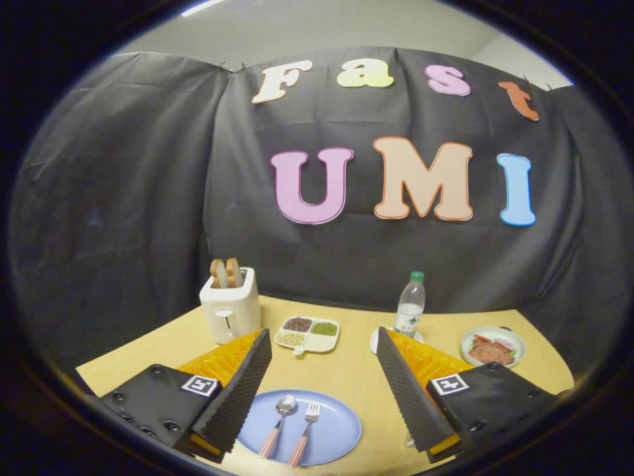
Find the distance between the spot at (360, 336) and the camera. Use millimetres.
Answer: ~515 mm
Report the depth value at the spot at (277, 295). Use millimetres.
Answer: ~871 mm
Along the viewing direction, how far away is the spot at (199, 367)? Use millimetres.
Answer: ~79 mm
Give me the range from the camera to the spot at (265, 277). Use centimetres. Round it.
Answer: ~88 cm
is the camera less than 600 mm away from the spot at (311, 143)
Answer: no
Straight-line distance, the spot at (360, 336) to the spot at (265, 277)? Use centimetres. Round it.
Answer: ~50 cm
